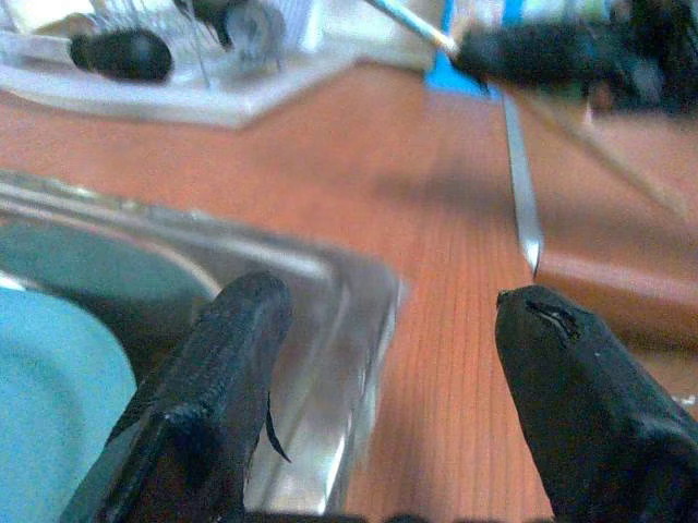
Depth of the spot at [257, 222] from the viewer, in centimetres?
25.0 cm
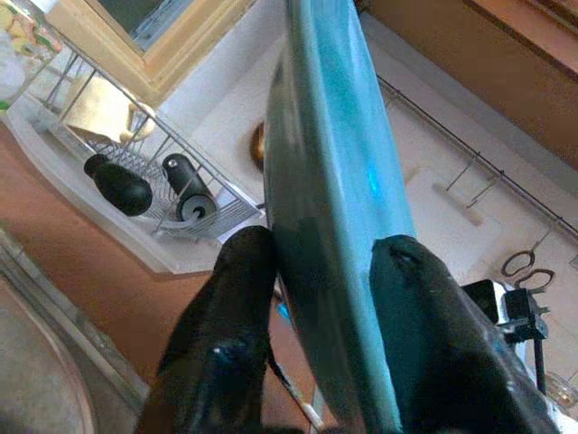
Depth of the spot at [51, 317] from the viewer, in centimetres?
21.9 cm
